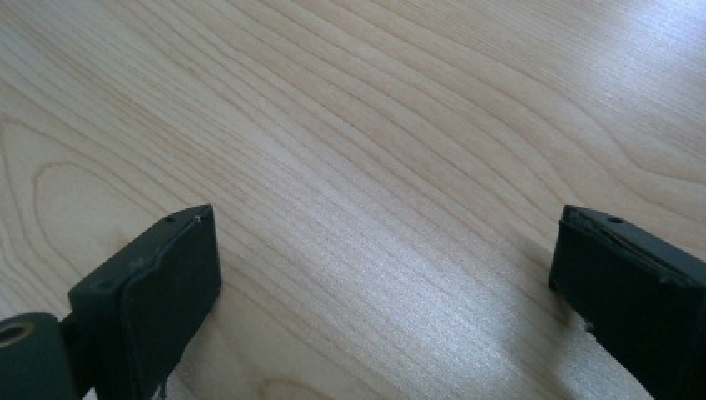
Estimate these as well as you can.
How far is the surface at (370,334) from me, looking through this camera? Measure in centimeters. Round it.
9 centimeters
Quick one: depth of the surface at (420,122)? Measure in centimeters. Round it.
12 centimeters
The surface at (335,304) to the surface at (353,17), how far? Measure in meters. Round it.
0.12 meters
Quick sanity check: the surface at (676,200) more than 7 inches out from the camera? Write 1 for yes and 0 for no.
0
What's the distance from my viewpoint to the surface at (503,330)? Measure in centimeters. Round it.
9 centimeters
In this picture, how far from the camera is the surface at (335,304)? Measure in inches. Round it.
4 inches
